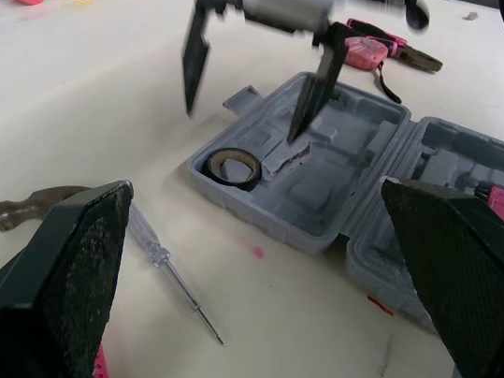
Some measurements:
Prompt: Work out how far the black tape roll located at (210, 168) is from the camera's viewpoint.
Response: about 10.5 in

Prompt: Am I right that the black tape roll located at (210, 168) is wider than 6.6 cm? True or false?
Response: false

